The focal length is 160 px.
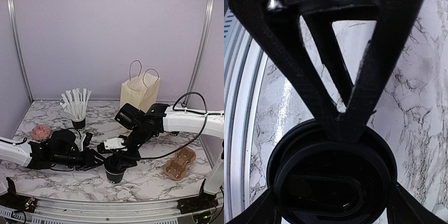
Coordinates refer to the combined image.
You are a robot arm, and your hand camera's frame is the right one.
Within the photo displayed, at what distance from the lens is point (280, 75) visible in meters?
0.212

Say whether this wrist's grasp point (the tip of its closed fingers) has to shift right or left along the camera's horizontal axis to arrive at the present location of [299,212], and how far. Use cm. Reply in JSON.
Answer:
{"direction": "left", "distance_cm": 2.1}

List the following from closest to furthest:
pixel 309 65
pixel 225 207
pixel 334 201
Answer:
pixel 309 65, pixel 334 201, pixel 225 207

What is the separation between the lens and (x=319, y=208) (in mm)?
81

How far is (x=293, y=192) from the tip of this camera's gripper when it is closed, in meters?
0.026

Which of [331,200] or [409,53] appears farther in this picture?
[409,53]

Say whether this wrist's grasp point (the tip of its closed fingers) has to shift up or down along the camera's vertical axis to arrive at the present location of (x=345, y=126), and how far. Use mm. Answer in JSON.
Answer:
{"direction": "up", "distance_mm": 45}

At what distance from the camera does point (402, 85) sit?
0.214 m

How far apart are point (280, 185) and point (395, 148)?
176 millimetres

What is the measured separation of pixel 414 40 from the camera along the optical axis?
8.52 inches

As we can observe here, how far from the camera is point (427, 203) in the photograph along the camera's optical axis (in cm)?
21.0

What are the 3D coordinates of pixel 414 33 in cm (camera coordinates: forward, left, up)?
(21.7, -12.6, 12.5)

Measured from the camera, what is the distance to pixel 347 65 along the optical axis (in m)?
0.214

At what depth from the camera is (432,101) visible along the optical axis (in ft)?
0.703

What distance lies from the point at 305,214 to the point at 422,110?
20.6cm

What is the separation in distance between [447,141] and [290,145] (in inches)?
9.51

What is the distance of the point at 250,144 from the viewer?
0.210 m

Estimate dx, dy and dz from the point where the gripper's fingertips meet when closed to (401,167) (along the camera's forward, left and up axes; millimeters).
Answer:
(117, -95, -29)

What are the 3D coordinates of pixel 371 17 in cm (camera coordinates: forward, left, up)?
(7.9, -2.0, 5.3)

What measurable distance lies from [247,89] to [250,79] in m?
0.015

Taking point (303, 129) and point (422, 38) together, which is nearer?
point (303, 129)

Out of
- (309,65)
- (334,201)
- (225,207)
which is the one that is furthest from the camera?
(225,207)

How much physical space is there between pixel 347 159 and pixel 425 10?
0.957 ft

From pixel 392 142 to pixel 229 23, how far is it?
1.109ft

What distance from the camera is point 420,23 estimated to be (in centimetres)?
21.8

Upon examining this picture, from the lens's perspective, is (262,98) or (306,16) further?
(262,98)

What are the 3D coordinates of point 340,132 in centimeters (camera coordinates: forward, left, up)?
(7.4, -0.2, -1.0)
